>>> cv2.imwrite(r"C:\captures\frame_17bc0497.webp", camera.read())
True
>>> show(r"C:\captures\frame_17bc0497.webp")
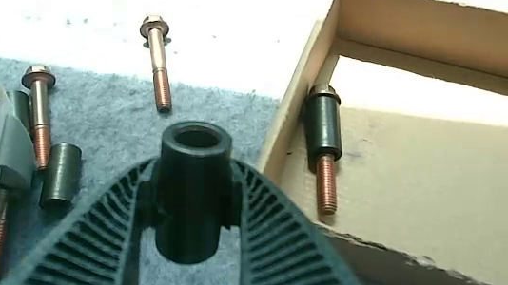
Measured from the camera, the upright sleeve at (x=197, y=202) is 10.7 cm away.
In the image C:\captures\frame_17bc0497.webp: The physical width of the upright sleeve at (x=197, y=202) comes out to 2.0 cm.
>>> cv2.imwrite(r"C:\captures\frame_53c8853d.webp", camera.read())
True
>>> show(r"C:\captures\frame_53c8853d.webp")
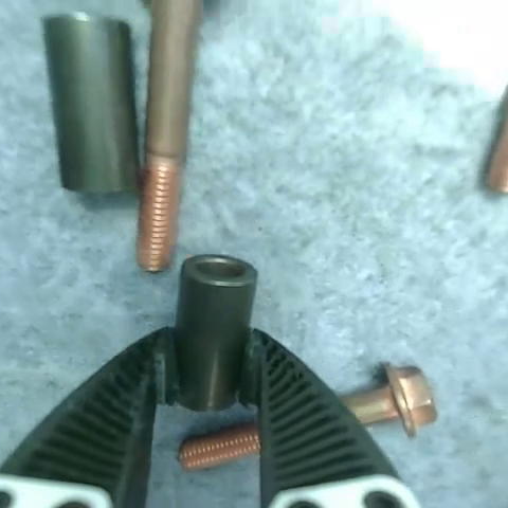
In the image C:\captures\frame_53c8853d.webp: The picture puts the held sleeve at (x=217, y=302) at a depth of 10.4 cm.
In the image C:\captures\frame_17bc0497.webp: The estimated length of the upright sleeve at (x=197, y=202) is 3.8 cm.
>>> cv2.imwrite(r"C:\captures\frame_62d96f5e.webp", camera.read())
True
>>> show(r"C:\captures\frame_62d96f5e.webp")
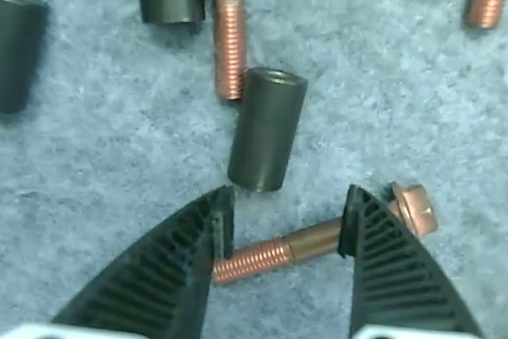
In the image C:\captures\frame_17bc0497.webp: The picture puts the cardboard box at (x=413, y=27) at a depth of 26.5 cm.
